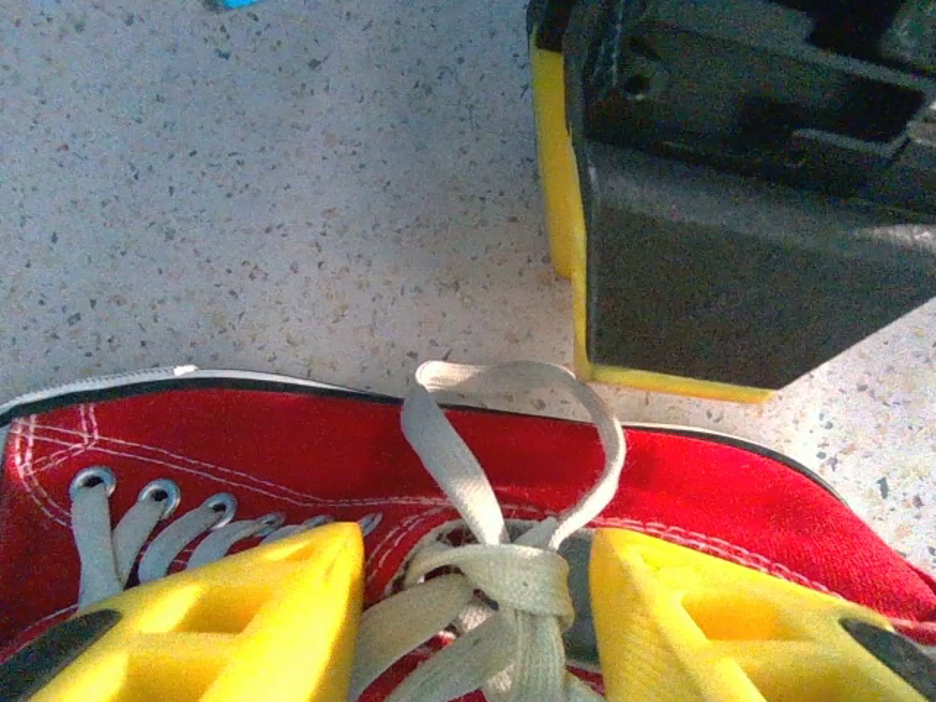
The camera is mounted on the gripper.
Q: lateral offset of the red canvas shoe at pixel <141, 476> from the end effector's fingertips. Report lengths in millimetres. 80 mm to the left
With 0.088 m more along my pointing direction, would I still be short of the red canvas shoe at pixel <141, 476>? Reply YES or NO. NO
